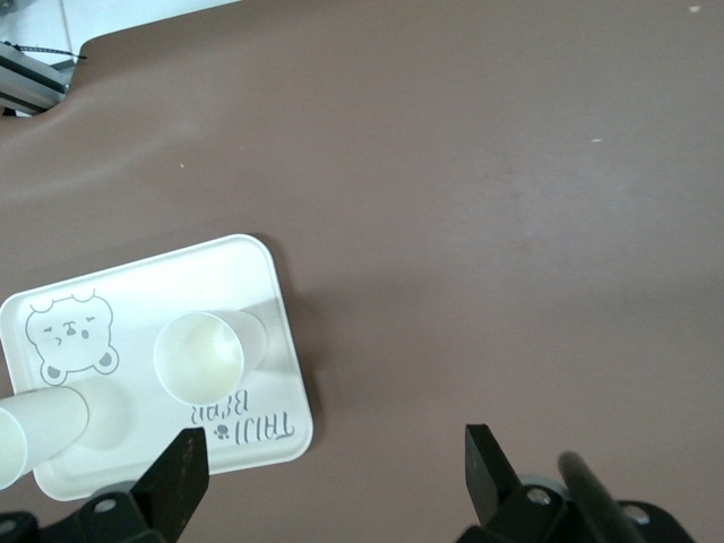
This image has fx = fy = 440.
> Distance the end effector must still advance to draw even with the tray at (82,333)?
~0.289 m
> how far to the cup at (207,351) from the fingertips
~0.298 m
> With respect to the gripper, is the tray located on the left or on the right?
Left
